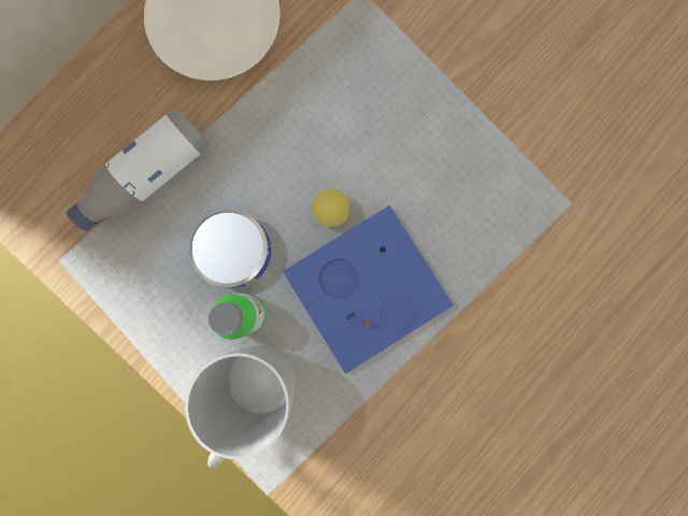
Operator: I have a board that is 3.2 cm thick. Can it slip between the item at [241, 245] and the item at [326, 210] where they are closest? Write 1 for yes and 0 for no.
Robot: 1
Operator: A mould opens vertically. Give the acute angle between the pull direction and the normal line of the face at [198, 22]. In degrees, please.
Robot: roughly 0°
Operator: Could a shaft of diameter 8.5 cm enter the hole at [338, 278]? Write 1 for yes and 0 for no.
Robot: 0
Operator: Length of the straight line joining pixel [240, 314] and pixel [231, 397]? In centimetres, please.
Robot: roughly 13.4 cm
